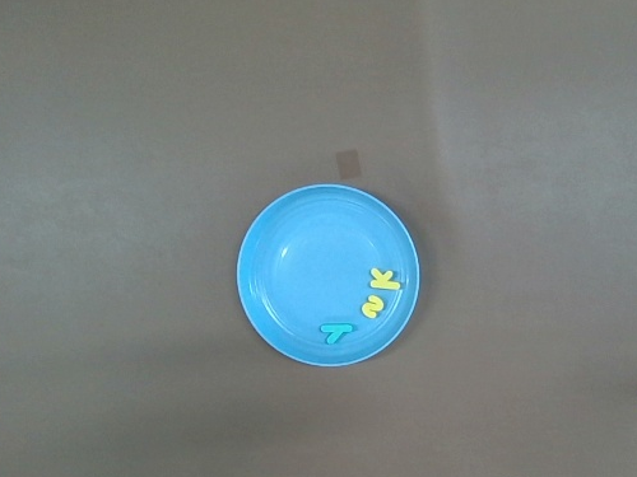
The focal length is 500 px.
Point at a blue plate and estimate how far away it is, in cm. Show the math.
Position in the image: (321, 297)
Edges: (237, 275), (418, 275)
Span in pixels = 418 - 237 = 181 px
Actual span ≈ 19.7 cm
Depth = focal length · actual span / span in pixels = 500 · 19.7 / 181 = 54.4 cm
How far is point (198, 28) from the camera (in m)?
0.52
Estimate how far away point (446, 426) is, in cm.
58.2
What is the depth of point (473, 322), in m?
0.57
